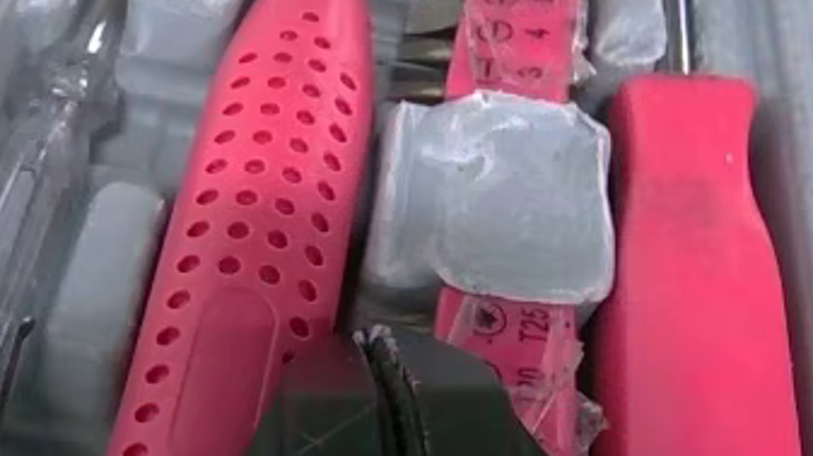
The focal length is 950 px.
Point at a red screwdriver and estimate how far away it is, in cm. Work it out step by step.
Location: (688, 435)
Endpoints: (608, 298), (779, 280)
Size in the image = sqrt((779 - 608)^2 + (298 - 280)^2) = 172 px
Physical size: about 2.0 cm
Depth = focal length * physical size / size in the image = 950 * 2.0 / 172 = 11.0 cm
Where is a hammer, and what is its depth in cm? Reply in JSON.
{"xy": [254, 261], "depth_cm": 11.1}
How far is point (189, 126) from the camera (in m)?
0.129
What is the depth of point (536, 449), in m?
0.071
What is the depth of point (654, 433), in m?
0.103
